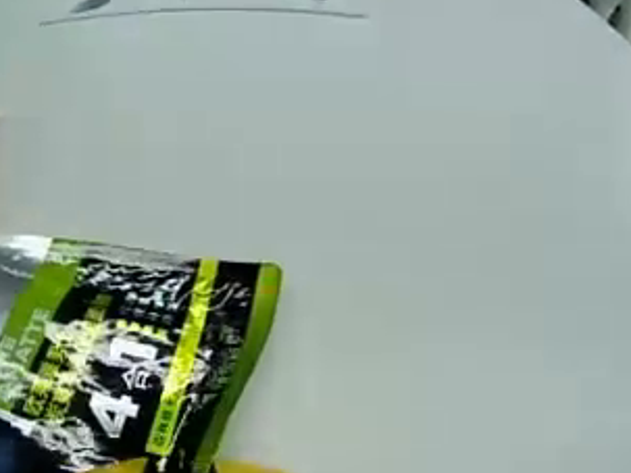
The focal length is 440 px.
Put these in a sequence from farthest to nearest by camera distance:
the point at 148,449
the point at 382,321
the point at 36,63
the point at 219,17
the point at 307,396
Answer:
1. the point at 219,17
2. the point at 36,63
3. the point at 382,321
4. the point at 307,396
5. the point at 148,449

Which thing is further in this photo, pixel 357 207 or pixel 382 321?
pixel 357 207

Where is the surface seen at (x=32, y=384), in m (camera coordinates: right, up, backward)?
(-0.092, -0.050, -0.118)

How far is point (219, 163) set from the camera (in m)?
0.198

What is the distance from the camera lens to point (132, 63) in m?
0.258

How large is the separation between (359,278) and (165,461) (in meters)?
0.094

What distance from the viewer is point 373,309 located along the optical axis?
6.23 inches

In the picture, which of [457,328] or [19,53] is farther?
[19,53]

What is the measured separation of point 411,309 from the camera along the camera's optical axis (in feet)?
0.525

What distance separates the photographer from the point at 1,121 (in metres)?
0.213

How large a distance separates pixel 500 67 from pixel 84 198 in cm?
30.8

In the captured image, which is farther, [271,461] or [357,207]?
[357,207]

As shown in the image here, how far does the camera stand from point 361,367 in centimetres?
14.3

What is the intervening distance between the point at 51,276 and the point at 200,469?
95mm

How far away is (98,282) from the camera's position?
14.7 cm

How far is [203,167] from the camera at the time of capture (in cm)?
19.5

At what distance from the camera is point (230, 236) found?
17.1 cm

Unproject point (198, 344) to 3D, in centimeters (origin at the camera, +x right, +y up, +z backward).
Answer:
(-3.7, -3.6, -13.7)

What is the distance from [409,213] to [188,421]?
0.409 feet

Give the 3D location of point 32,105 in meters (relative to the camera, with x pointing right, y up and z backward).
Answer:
(-0.170, 0.088, -0.224)

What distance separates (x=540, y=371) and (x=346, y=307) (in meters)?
0.083

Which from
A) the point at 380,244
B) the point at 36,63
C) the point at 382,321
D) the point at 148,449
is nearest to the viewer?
the point at 148,449

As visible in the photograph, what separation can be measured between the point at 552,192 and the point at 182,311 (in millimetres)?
201
